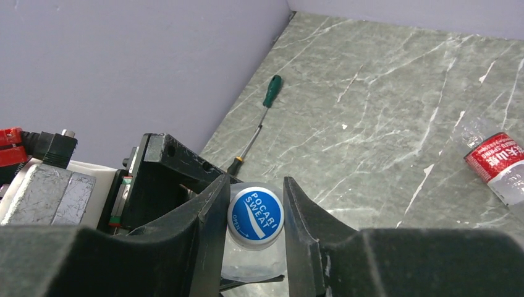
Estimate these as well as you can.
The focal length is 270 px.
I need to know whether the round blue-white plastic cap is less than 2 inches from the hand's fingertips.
Yep
